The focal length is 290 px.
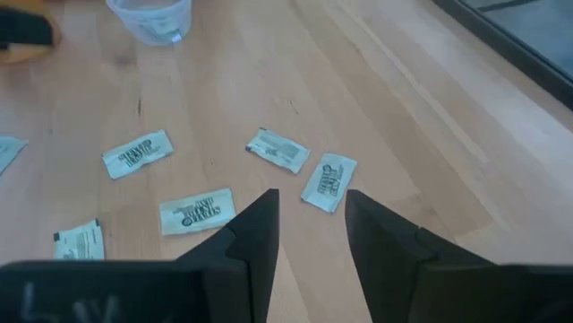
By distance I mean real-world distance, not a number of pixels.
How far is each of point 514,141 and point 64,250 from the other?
43.1 centimetres

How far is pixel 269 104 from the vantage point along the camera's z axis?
330 millimetres

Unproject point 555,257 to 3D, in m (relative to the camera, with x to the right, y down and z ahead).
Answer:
(0.216, 0.078, 0.230)

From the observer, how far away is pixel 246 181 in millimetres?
265

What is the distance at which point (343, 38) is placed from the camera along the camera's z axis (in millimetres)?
415

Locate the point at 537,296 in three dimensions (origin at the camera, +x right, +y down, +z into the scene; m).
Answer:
(0.030, 0.016, 0.034)

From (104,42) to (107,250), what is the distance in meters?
0.304

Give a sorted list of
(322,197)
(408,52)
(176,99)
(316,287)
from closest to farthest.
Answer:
(316,287)
(322,197)
(176,99)
(408,52)

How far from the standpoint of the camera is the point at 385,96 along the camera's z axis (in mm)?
345

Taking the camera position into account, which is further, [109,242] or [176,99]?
[176,99]

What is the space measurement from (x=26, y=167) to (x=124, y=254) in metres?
0.148

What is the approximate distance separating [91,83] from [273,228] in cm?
35.8

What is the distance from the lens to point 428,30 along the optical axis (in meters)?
0.436

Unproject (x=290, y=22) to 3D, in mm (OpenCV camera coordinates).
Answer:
(7, -206, 434)

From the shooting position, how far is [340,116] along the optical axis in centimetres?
32.3

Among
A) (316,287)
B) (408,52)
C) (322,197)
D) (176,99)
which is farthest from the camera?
(408,52)

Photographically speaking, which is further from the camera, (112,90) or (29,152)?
(112,90)

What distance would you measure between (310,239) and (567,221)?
222 millimetres

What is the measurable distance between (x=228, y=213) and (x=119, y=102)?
19.6 centimetres

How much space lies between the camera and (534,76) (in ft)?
1.208

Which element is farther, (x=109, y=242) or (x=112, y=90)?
(x=112, y=90)

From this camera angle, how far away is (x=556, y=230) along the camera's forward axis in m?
0.242

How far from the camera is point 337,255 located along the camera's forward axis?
229 millimetres
